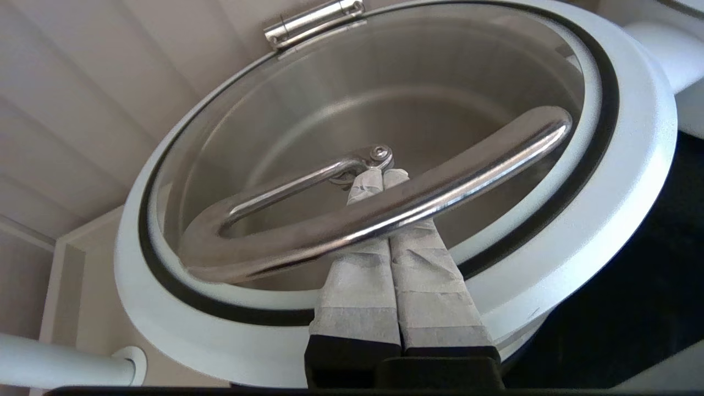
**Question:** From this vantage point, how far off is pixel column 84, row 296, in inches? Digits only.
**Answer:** 17.0

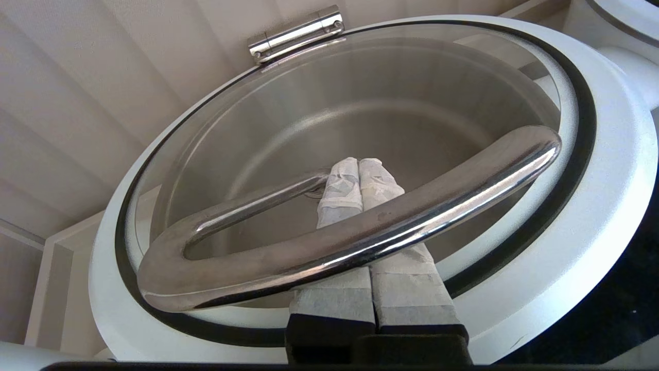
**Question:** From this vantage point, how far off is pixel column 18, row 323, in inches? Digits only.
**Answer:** 16.1

